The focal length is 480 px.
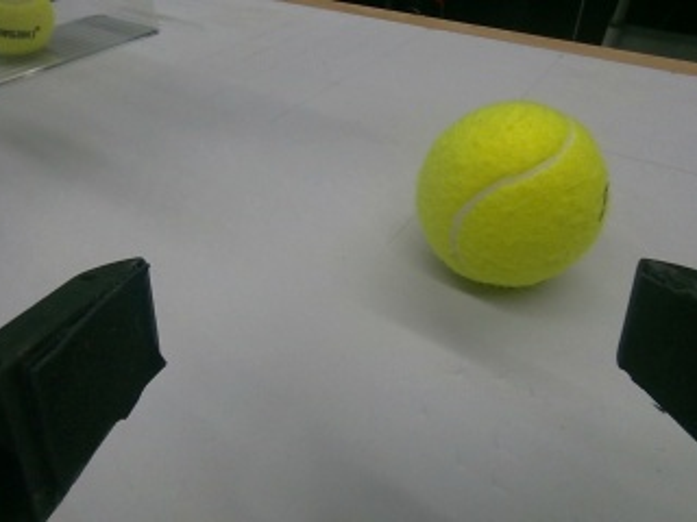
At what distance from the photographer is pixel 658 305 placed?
0.080 meters

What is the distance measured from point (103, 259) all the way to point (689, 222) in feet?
0.851

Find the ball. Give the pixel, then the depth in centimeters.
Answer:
(510, 194), 14.3 centimeters

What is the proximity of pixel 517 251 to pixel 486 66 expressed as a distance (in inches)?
10.08

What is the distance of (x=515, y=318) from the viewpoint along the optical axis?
0.173 metres

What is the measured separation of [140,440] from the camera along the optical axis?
0.139m

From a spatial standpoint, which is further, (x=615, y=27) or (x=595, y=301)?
(x=615, y=27)

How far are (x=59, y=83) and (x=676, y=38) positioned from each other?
4.679ft

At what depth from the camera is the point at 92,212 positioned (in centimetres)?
22.3

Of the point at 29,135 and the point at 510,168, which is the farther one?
the point at 29,135

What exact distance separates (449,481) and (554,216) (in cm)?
8.3

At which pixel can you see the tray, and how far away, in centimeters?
(18, 59), 36.8 centimeters

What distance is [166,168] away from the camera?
251 millimetres

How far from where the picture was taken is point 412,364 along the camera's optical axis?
0.523ft

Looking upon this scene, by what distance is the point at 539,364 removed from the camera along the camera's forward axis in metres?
0.159

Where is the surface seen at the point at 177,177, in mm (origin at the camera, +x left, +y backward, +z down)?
(89, -245, -44)

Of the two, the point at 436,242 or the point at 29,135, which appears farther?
the point at 29,135

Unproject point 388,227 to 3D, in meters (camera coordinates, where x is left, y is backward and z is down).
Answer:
(-0.018, -0.214, -0.015)

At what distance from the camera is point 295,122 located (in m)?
0.290
